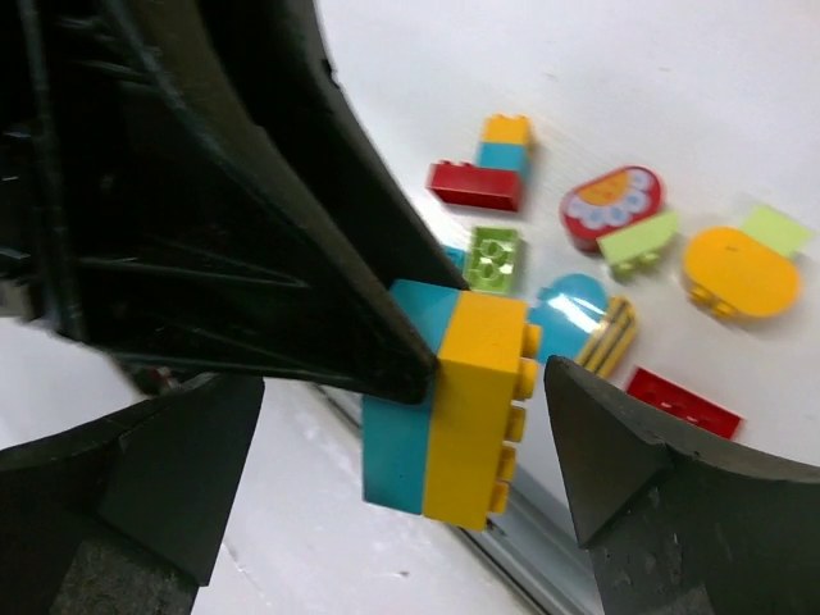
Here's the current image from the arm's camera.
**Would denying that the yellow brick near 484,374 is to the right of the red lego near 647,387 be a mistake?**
no

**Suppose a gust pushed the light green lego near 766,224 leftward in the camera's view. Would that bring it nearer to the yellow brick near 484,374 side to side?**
yes

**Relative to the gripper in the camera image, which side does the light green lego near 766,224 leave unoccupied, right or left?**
left

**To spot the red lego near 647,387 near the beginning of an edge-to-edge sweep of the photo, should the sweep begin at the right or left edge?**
right

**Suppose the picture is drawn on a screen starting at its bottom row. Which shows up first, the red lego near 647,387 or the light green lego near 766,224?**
the red lego

